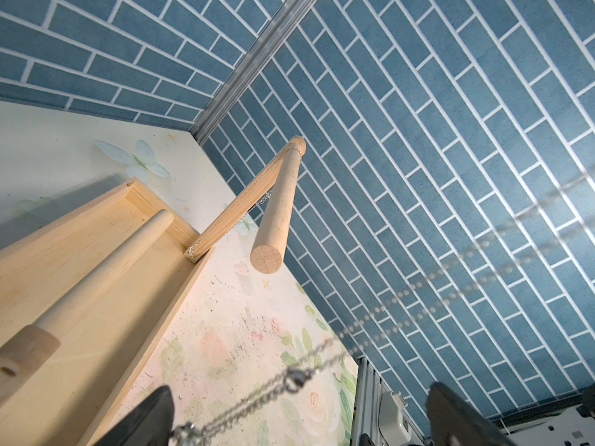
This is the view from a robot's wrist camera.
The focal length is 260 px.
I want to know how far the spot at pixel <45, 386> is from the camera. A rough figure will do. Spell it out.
two hundred fifteen millimetres
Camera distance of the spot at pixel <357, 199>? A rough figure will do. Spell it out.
six hundred thirty-two millimetres
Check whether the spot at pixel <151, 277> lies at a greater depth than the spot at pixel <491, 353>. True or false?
false
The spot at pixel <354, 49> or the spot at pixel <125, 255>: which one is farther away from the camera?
the spot at pixel <354, 49>
